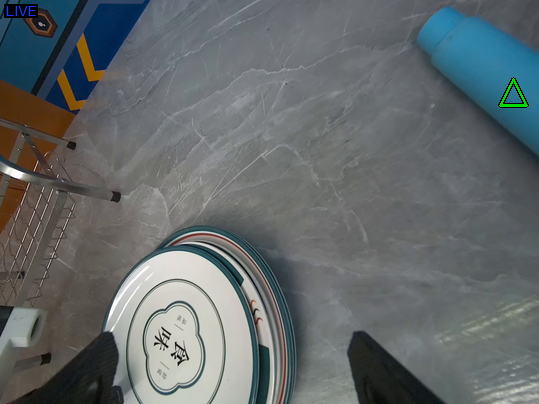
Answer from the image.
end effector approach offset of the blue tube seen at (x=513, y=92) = 8.9 centimetres
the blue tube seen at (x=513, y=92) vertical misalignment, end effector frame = 8.0 centimetres up
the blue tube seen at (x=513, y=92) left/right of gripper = right
